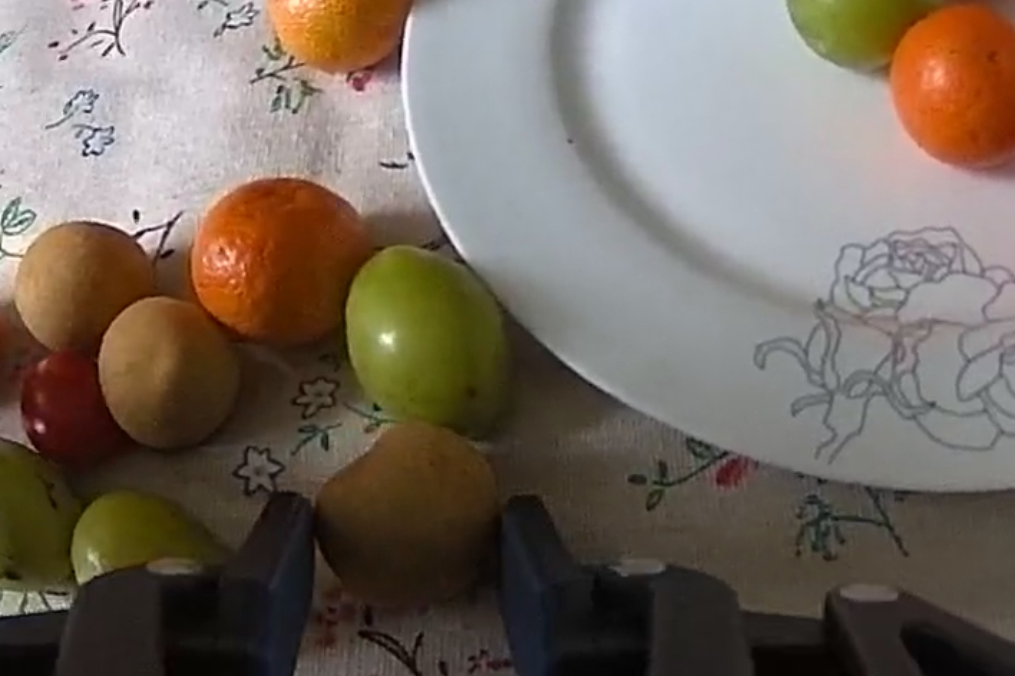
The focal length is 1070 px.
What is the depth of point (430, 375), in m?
0.17
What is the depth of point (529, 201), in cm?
19.4
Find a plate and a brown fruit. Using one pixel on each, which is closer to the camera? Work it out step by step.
Plate: pixel (559, 196), depth ≈ 19.4 cm
Brown fruit: pixel (407, 510), depth ≈ 13.9 cm
Comparison: 13.9 < 19.4
Closer to the camera: brown fruit
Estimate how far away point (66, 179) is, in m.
0.25
